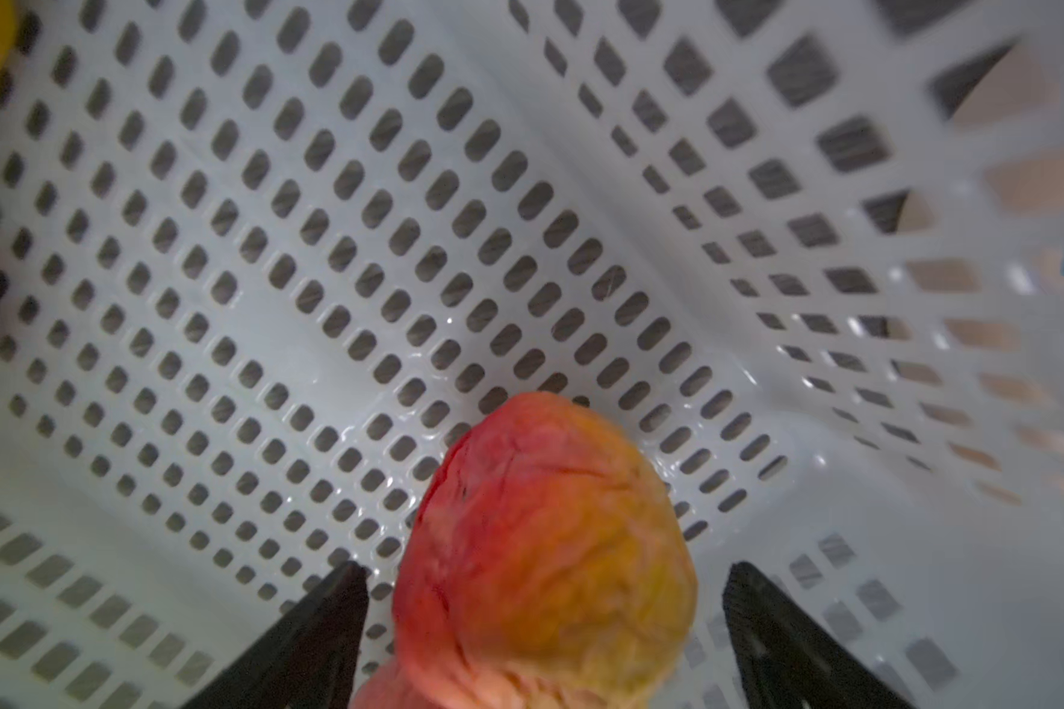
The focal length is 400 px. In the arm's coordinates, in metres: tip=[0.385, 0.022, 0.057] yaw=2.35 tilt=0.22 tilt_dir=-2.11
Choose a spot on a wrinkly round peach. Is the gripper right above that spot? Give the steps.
Wrinkly round peach: at (538, 506)
Going straight down, the gripper lands at: (559, 582)
Error right in the image ≈ -0.004 m
Error up in the image ≈ 0.026 m
Image right, in the arm's axes = (cos(yaw), sin(yaw)) = (cos(2.35), sin(2.35)) = (-0.703, 0.711)
Image up, in the arm's axes = (-sin(yaw), cos(yaw)) = (-0.711, -0.703)
Move = error right × image right + error up × image up = -0.004 × (-0.703, 0.711) + 0.026 × (-0.711, -0.703) = (-0.016, -0.021) m
New position = tip + move = (0.385, 0.022) + (-0.016, -0.021) = (0.369, 0.001) m
Distance to move = √((-0.016)² + (-0.021)²) = 0.026 m
Lined up (within 0.02 m)? 0.026 ≥ 0.02, so no
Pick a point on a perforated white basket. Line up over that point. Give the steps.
Perforated white basket: at (313, 236)
Going straight down, the gripper lands at: (559, 582)
Error right in the image ≈ -0.069 m
Error up in the image ≈ 0.074 m
Image right, in the arm's axes = (cos(yaw), sin(yaw)) = (cos(2.35), sin(2.35)) = (-0.703, 0.711)
Image up, in the arm's axes = (-sin(yaw), cos(yaw)) = (-0.711, -0.703)
Move = error right × image right + error up × image up = -0.069 × (-0.703, 0.711) + 0.074 × (-0.711, -0.703) = (-0.004, -0.101) m
New position = tip + move = (0.385, 0.022) + (-0.004, -0.101) = (0.381, -0.079) m
Distance to move = √((-0.004)² + (-0.101)²) = 0.101 m
Lined up before the move (within 0.02 m)? 0.101 ≥ 0.02, so no
